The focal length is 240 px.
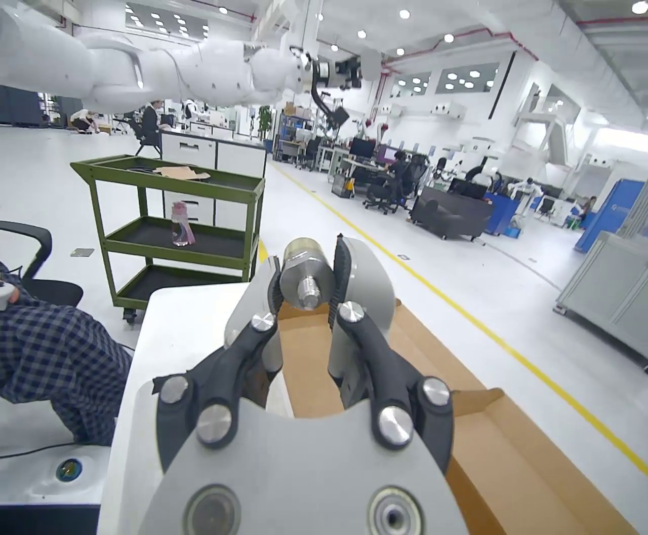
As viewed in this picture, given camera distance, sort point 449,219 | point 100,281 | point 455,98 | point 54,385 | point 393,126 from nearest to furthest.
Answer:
1. point 54,385
2. point 100,281
3. point 449,219
4. point 455,98
5. point 393,126

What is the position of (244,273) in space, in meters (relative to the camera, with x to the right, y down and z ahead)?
(-0.331, 0.071, 1.136)

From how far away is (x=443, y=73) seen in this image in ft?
17.437

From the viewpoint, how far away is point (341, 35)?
5.608m

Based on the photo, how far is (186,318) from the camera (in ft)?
1.843

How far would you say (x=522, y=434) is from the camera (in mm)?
406

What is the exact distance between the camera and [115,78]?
0.388 metres

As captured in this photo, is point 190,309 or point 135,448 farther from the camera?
point 190,309

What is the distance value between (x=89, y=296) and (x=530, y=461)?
189.5 cm

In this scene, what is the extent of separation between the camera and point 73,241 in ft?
5.657

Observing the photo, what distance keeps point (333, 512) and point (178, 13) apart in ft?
28.700

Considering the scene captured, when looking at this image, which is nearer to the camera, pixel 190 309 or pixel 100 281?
pixel 190 309

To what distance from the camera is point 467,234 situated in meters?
3.325

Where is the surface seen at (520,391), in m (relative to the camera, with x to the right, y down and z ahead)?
(1.103, 0.712, 1.197)

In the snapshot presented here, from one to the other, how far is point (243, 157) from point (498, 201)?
385.1cm

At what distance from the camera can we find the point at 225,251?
1217mm

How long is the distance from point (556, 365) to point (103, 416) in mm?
2254

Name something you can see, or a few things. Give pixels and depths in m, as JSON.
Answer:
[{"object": "green cart", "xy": [178, 228], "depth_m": 1.185}]
